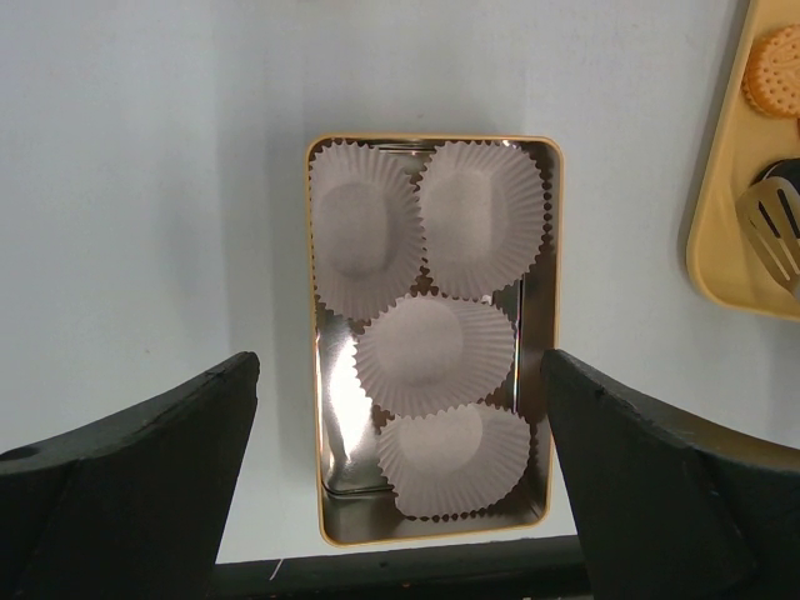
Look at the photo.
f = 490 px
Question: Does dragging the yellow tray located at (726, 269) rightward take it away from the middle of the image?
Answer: Yes.

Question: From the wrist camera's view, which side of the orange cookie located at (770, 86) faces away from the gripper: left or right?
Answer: Right.

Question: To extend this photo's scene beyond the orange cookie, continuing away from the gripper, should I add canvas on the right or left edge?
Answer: Right.

